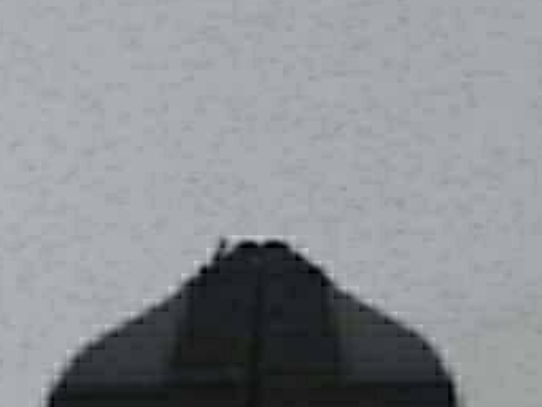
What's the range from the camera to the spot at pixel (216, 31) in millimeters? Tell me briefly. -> The spot at pixel (216, 31) sits about 456 millimetres away.
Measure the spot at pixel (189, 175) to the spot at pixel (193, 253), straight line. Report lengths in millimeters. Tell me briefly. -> It's about 36 millimetres.
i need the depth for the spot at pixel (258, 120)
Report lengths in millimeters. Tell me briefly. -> I'd estimate 432 millimetres.
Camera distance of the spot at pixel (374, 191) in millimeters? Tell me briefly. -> I'd estimate 410 millimetres.
